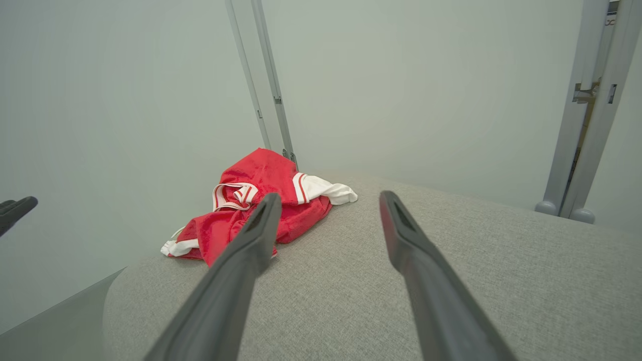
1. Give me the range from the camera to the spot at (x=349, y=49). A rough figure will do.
Depth: 77 cm.
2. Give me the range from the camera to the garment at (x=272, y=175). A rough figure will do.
Depth: 43 cm.
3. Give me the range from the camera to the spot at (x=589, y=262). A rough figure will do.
Depth: 25 cm.
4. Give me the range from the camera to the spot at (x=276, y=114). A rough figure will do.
Depth: 115 cm.
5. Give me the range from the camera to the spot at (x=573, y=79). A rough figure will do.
Depth: 45 cm.
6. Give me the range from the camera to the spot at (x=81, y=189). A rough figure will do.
Depth: 77 cm.
